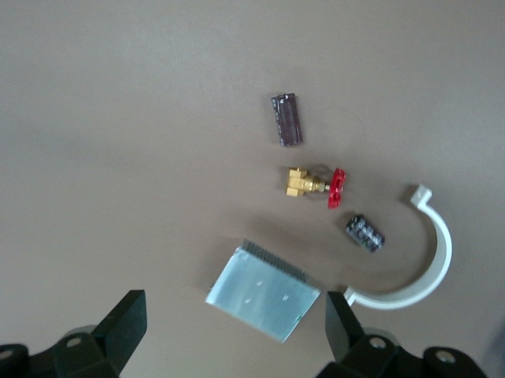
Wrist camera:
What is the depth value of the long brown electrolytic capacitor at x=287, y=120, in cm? It's roughly 37.7 centimeters from the lens.
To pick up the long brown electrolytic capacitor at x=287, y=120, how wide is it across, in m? About 0.027 meters.
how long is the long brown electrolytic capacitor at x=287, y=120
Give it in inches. It's 2.5 inches long.
